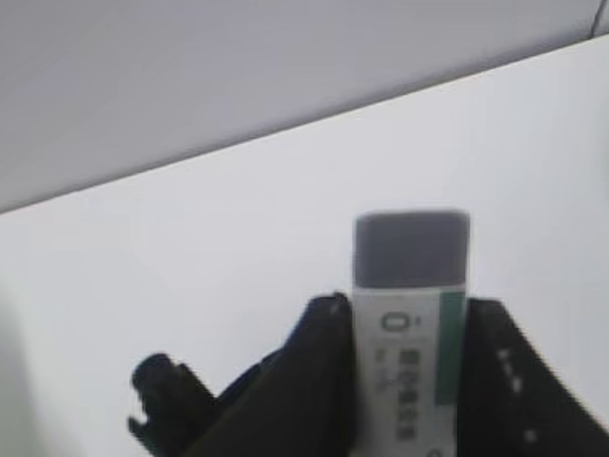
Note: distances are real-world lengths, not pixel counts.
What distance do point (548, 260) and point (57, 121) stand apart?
0.594 feet

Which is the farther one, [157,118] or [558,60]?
[558,60]

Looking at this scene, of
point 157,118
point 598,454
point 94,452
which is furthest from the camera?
point 157,118

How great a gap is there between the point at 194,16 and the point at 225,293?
0.316ft

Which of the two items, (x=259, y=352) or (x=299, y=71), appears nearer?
(x=259, y=352)

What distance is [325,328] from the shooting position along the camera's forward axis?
0.107m

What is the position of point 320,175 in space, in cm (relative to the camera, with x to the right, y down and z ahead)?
(0.6, -2.1, 31.3)

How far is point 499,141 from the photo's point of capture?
1.053 feet

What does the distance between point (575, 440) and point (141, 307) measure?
223mm

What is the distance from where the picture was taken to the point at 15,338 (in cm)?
28.3

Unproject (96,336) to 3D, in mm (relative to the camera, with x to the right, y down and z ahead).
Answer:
(-69, 35, 282)

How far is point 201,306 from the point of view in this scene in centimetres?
28.7

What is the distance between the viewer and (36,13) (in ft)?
0.775

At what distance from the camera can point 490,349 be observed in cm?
9.9

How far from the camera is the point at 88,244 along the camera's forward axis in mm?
300

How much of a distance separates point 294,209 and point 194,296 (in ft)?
0.161

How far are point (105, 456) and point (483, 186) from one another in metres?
0.163

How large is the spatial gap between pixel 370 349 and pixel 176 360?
0.563ft

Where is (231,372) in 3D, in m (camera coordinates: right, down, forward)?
(-0.023, 0.047, 0.274)

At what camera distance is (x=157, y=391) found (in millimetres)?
130

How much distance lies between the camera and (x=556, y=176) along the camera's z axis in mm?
311

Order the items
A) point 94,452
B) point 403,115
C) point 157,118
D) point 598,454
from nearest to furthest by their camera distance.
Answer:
point 598,454 → point 94,452 → point 157,118 → point 403,115
